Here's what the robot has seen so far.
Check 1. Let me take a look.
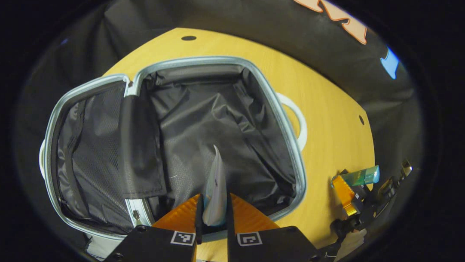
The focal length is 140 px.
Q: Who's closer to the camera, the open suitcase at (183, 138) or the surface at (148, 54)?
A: The open suitcase at (183, 138).
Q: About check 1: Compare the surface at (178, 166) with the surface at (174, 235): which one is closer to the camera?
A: That would be the surface at (174, 235).
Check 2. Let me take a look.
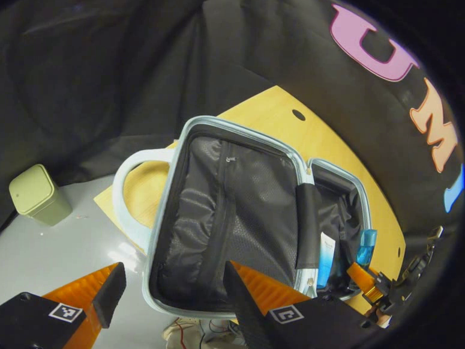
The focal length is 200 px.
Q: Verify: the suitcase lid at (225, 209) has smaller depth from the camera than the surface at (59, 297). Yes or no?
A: no
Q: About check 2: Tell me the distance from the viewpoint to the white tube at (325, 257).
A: It's roughly 309 millimetres from the lens.
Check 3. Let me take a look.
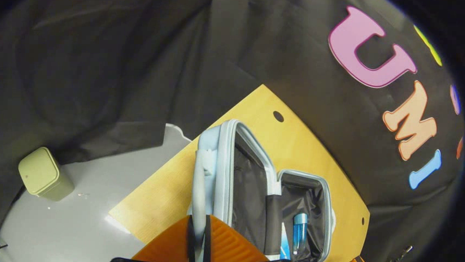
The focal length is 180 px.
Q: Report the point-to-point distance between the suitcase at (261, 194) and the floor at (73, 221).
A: My estimate is 909 millimetres.
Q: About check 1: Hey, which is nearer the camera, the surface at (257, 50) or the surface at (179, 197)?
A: That's the surface at (179, 197).
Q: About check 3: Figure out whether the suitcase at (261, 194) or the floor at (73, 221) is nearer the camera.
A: The suitcase, I think.
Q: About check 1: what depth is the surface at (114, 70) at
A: About 240 millimetres.
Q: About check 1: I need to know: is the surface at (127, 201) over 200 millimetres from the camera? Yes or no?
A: no
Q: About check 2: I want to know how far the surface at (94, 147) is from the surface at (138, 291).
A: About 751 millimetres apart.
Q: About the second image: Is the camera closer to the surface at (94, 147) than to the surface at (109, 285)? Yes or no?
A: no
